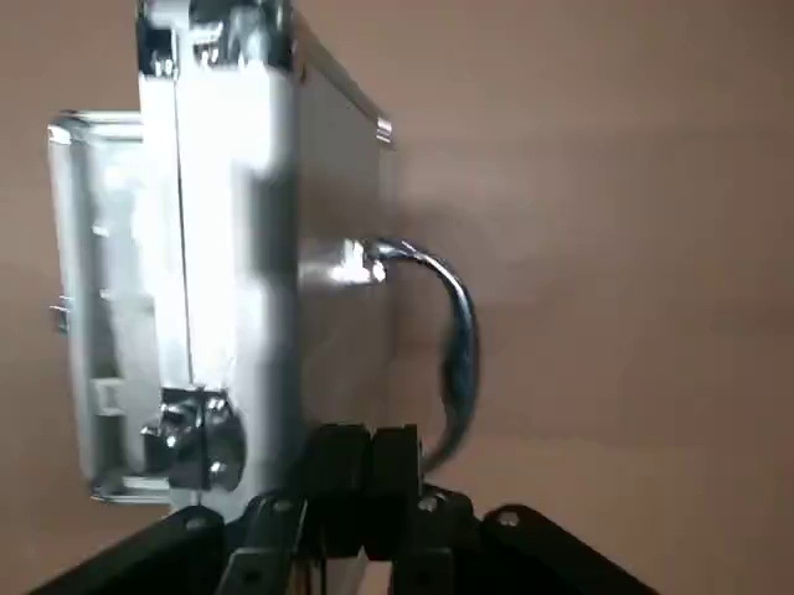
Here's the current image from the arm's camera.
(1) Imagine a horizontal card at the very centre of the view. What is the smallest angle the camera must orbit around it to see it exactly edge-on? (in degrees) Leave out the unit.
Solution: 82
